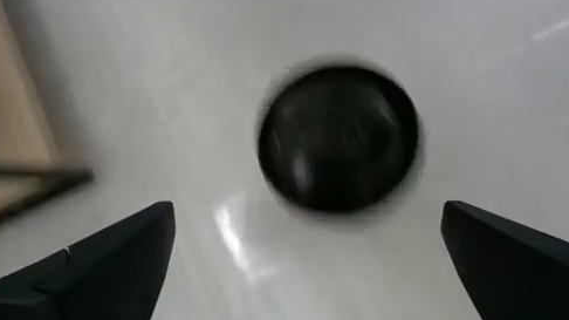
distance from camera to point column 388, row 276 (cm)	27.6
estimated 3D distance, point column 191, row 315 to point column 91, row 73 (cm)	20.5
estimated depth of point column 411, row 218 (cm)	27.9
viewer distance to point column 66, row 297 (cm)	6.0
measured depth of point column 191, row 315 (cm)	27.9
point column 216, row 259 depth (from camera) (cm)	28.2
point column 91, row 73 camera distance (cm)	29.9
